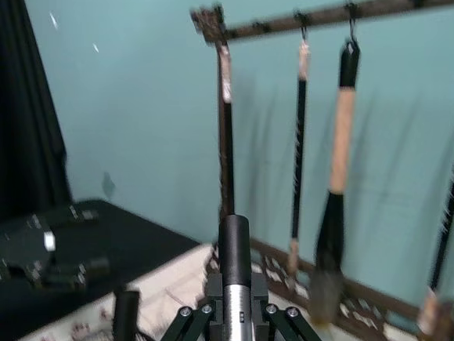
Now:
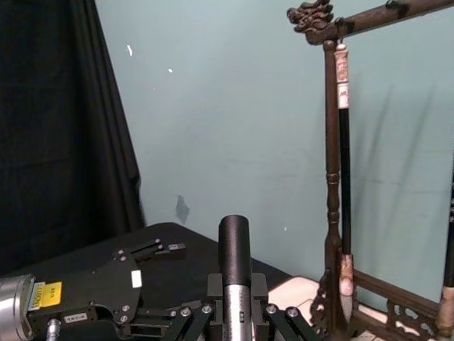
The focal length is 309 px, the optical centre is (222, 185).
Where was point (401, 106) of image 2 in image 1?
[284, 101]
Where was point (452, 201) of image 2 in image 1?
[296, 178]
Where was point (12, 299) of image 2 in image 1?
out of view
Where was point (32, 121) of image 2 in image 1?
out of view
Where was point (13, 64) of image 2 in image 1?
out of view
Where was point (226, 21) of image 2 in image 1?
out of view
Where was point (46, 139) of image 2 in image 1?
out of view
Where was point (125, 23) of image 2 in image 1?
out of view
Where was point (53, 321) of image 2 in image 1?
out of view
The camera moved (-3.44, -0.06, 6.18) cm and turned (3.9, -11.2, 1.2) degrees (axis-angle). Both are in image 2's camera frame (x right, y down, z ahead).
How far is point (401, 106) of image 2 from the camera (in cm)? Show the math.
In image 1: (284, 101)
Lens distortion: small
Corrected for the turn = (284, 101) rotated by (-3.9, 11.2, -1.2) degrees = (347, 117)
Disparity in x = 347 - 401 = -54 px
Pixels from centre = 347 - 222 = 125 px
Depth = (focal length * move right - pixels from centre * move ahead) / disparity = (309 * (-3.44) - 125 * 6.18) / (-54) = (-1062.96 - 772.5) / (-54) = -1835.46 / (-54) = 34.0 cm
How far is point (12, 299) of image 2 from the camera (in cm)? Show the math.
In image 1: out of view, so can't triangulate
Depth ~ 25.0 cm
